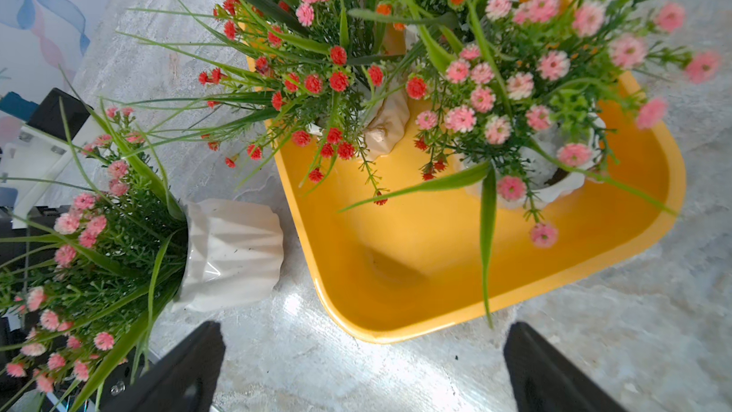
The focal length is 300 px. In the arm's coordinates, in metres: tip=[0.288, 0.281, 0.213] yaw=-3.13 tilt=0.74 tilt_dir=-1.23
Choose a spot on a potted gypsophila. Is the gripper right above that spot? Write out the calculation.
Potted gypsophila: pixel (135, 253)
Going straight down, the gripper lands at: (431, 275)
Gap right in the picture ≈ -0.208 m
Gap up in the picture ≈ 0.019 m
Picture right, in the arm's axes = (cos(yaw), sin(yaw)) = (cos(-3.13), sin(-3.13)) = (-1.000, -0.012)
Picture up, in the arm's axes = (-sin(yaw), cos(yaw)) = (0.012, -1.000)
Move = gap right · picture right + gap up · picture up = -0.208 · (-1.000, -0.012) + 0.019 · (0.012, -1.000) = (0.208, -0.017) m
New position = tip + move = (0.288, 0.281) + (0.208, -0.017) = (0.496, 0.264) m
Length of the move = √(0.208² + (-0.017)²) = 0.209 m
Lined up (within 0.02 m)? 0.209 ≥ 0.02, so no
